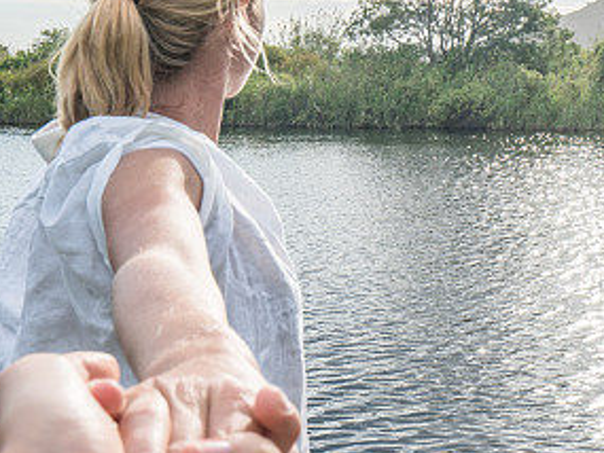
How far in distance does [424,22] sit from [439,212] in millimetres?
49411

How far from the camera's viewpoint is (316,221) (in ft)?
74.3

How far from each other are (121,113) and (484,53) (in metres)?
69.9

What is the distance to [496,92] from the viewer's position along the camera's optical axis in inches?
2318

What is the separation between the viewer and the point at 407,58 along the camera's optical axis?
6548 cm

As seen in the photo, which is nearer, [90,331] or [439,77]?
[90,331]

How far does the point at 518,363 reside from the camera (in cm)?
1191

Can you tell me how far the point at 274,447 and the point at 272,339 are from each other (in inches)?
44.6

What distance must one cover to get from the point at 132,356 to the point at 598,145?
150 feet

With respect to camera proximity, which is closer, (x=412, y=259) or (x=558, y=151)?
(x=412, y=259)

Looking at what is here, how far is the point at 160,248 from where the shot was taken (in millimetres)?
1784

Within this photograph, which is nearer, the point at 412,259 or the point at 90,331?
the point at 90,331

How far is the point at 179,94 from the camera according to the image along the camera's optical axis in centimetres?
230

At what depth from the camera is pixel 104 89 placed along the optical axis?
7.25ft

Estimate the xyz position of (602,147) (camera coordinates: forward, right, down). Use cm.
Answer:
(4397, 1302, -344)

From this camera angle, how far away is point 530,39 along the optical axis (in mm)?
71053

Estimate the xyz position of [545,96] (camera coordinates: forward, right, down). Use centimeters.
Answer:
(5767, 1374, -737)

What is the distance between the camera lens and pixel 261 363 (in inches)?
92.0

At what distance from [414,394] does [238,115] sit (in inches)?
2061

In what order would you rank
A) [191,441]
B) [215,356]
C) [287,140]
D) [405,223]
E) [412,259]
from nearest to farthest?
1. [191,441]
2. [215,356]
3. [412,259]
4. [405,223]
5. [287,140]

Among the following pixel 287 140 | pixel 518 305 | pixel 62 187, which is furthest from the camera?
pixel 287 140

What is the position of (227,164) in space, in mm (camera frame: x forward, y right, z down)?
(2345, -156, -139)

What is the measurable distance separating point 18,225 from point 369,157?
37.8 m
